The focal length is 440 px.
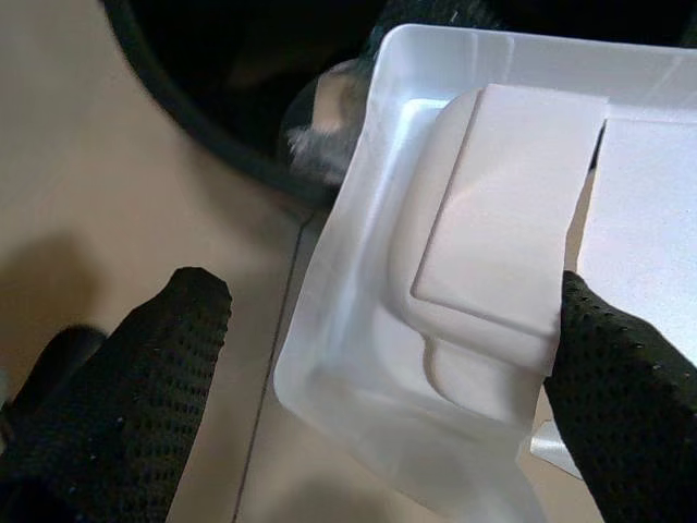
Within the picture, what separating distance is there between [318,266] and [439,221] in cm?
4.7

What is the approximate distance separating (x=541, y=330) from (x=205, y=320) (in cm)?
6.5

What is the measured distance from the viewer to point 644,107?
121 millimetres

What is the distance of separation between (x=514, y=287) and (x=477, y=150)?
35 millimetres

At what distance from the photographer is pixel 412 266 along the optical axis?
0.098 metres

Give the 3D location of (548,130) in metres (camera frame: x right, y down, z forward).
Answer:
(0.045, -0.030, 0.099)

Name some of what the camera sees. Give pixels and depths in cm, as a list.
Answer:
- tray (459,284): 9.0 cm

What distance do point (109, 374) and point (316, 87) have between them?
1.205 ft

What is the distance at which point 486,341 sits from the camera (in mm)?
88

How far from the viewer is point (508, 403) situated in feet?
0.299

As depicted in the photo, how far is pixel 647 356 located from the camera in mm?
65

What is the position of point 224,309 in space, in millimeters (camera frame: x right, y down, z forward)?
(-27, 11, 95)

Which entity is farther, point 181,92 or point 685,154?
point 181,92

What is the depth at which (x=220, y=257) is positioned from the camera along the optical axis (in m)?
0.412

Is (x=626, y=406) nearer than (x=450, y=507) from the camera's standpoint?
Yes

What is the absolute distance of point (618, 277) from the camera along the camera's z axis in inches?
4.26

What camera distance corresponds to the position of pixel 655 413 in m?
0.062

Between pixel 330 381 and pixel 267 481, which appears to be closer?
pixel 330 381
